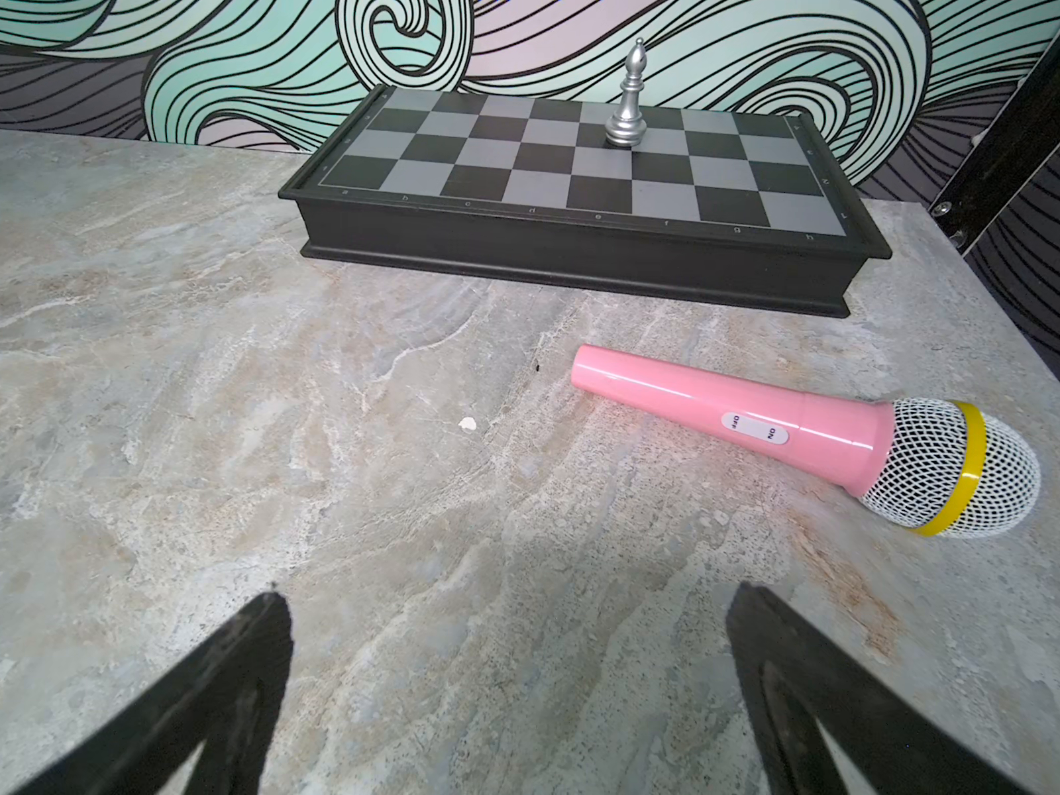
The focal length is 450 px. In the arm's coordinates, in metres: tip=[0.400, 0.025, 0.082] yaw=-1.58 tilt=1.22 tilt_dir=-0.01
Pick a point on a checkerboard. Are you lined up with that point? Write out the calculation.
Checkerboard: pixel (434, 147)
Where the gripper would land if lowered vertically: (501, 721)
Offset right in the picture ≈ -0.053 m
Offset up in the picture ≈ 0.316 m
Picture right, in the arm's axes = (cos(yaw), sin(yaw)) = (cos(-1.58), sin(-1.58)) = (-0.009, -1.000)
Picture up, in the arm's axes = (-sin(yaw), cos(yaw)) = (1.000, -0.009)
Move = offset right × picture right + offset up × picture up = -0.053 × (-0.009, -1.000) + 0.316 × (1.000, -0.009) = (0.316, 0.050) m
New position = tip + move = (0.400, 0.025) + (0.316, 0.050) = (0.716, 0.075) m
Length of the move = √(0.316² + 0.050²) = 0.320 m
Lined up (within 0.02 m)? 0.320 ≥ 0.02, so no
